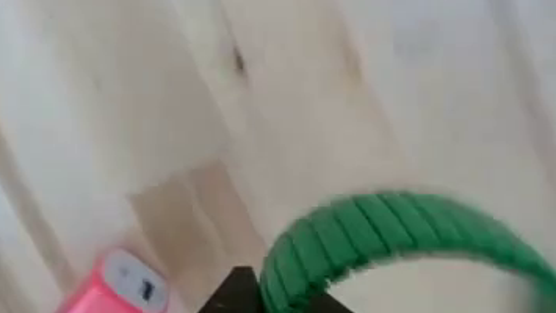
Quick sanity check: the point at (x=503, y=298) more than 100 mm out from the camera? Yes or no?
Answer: yes
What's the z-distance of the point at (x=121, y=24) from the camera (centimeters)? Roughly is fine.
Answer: 16 cm
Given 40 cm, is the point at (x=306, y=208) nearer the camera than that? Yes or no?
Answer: yes
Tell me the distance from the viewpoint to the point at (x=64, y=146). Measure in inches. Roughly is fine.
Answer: 7 in
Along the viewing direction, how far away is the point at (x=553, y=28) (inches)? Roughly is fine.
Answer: 6 in
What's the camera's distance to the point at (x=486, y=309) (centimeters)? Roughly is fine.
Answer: 18 cm
